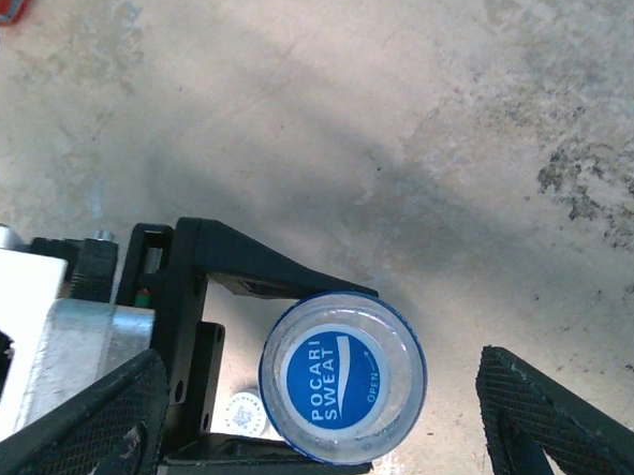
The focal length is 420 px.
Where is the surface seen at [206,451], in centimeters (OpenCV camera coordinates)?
(-4.0, 7.8, 15.3)

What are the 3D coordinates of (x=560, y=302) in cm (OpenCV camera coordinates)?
(15.0, 4.0, 25.8)

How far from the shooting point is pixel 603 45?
291mm

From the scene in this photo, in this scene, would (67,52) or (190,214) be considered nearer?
(190,214)

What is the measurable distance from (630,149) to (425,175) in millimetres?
133

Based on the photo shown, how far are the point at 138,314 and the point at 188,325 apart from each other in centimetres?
6.0

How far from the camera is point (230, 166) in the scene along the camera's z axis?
316mm

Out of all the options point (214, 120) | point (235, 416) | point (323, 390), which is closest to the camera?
point (323, 390)

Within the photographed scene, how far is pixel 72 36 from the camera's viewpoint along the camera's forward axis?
1.221ft

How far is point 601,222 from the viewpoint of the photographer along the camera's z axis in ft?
0.869

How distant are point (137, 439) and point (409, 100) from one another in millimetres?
281

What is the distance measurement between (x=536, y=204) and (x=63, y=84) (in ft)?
1.288

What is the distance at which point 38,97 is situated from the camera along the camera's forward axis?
362mm

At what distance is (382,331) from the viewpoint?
0.151 meters

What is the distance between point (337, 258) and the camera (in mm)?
287

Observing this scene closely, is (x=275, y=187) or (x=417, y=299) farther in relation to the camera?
(x=275, y=187)

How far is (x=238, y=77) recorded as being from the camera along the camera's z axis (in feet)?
1.093

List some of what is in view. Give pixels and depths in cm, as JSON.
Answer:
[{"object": "small pale cap", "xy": [244, 413], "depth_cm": 26.6}]
